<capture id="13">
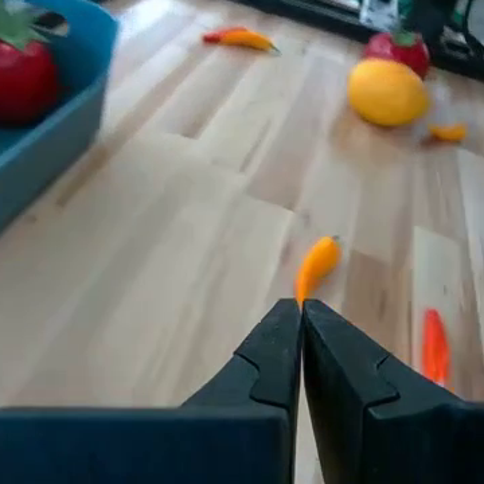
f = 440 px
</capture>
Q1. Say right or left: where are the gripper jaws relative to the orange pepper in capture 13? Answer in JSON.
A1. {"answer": "left"}

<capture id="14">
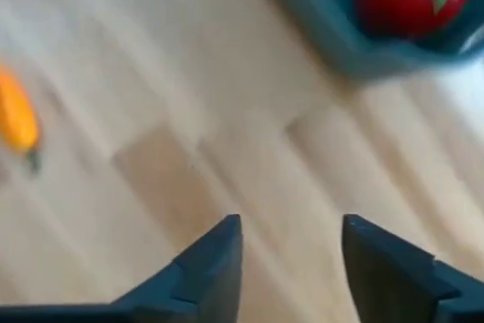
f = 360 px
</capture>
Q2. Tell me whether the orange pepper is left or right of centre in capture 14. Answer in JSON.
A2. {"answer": "left"}

